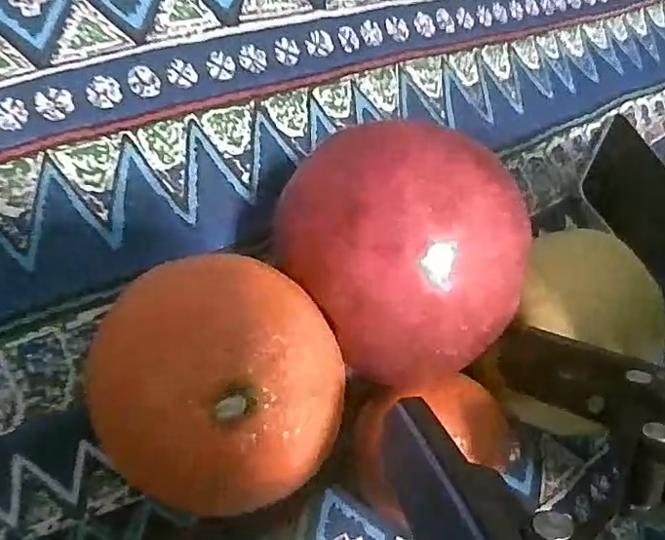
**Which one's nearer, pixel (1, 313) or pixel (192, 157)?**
pixel (1, 313)

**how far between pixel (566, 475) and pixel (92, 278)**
~18.9 cm

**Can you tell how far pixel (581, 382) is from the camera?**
~14.3 cm

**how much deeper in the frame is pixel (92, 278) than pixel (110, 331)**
~3.9 cm

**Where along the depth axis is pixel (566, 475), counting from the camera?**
~21.5 cm

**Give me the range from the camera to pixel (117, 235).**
~17.0 cm

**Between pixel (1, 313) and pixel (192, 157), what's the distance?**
~7.9 cm

